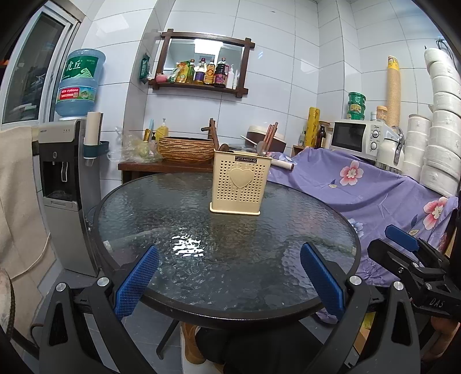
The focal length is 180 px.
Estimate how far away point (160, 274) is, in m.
0.224
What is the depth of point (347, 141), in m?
0.965
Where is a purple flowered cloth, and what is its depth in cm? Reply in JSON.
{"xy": [374, 184], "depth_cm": 65.1}
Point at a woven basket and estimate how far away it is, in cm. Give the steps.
Position in the image: (184, 150)
Edges: (184, 163), (186, 137)
Size in the image = sqrt((186 - 184)**2 + (163 - 137)**2) = 26 px
True size ~ 14.6 cm
Depth = focal length * true size / size in the image = 180 * 14.6 / 26 = 101.1 cm
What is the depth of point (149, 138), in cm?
118.6
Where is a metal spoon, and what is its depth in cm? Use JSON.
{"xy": [261, 147], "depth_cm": 45.4}
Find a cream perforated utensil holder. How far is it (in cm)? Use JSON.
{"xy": [239, 184], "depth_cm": 43.2}
